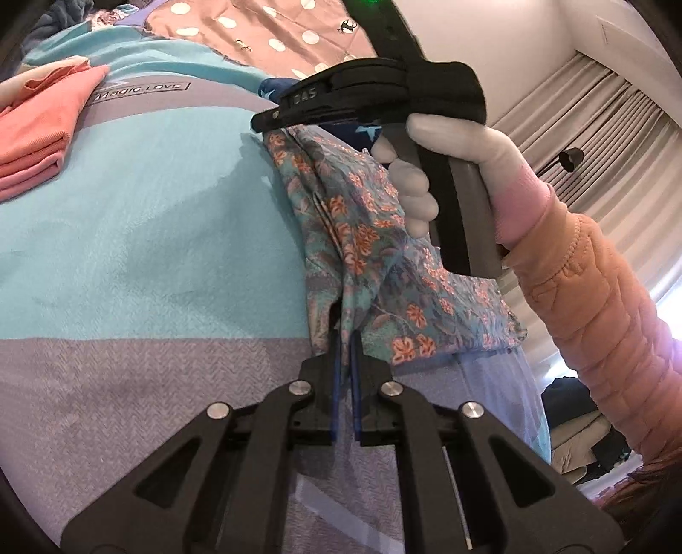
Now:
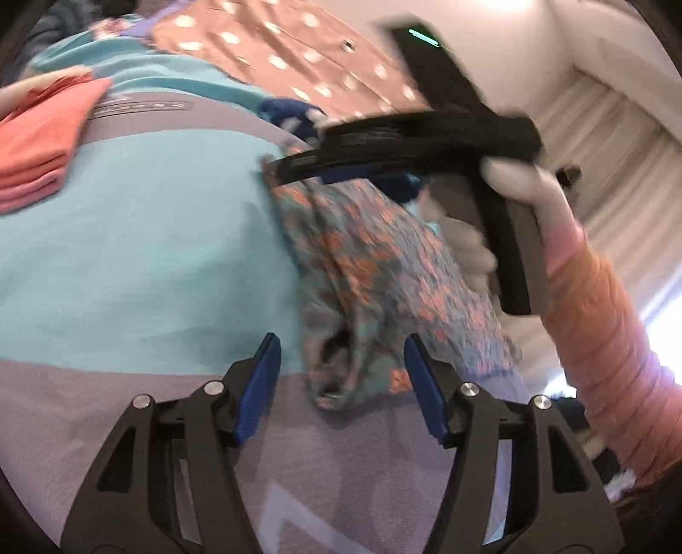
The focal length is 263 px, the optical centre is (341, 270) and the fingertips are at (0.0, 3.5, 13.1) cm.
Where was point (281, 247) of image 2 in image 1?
[283, 212]
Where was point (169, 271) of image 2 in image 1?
[168, 238]
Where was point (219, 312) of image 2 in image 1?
[220, 274]
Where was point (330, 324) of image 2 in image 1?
[333, 288]
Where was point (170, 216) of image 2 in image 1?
[169, 186]
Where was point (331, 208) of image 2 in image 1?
[334, 175]
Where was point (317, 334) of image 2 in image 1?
[321, 298]
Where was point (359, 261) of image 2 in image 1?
[362, 228]
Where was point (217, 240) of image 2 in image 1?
[216, 206]
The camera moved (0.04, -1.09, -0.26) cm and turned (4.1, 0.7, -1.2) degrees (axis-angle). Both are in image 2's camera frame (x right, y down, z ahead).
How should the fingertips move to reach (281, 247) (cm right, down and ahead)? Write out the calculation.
Same point in image 1: (283, 212)
Lens distortion: too large to triangulate
Estimated depth ≈ 16.5 cm
Right of the camera = (x - centre x) * depth / focal length = (281 - 341) * 16.5 / 263 = -3.8 cm
Down from the camera = (y - centre y) * depth / focal length = (247 - 270) * 16.5 / 263 = -1.4 cm
Offset = (right, down, depth) - fingertips = (-3.8, -1.4, 16.5) - (0.0, 3.5, 13.1) = (-3.8, -4.9, 3.4) cm
If I closed now, would that point be between the fingertips? no
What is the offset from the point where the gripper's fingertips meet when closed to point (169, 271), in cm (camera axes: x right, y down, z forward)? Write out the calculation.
Same point in image 1: (168, 238)
Lens distortion: too large to triangulate
Estimated depth ≈ 11.1 cm
Right of the camera ≈ -8.6 cm
Down from the camera ≈ 0.1 cm
Offset = (right, down, depth) - fingertips = (-8.6, 0.1, 11.1) - (0.0, 3.5, 13.1) = (-8.6, -3.4, -2.0) cm
If I closed now, would that point be between the fingertips? no
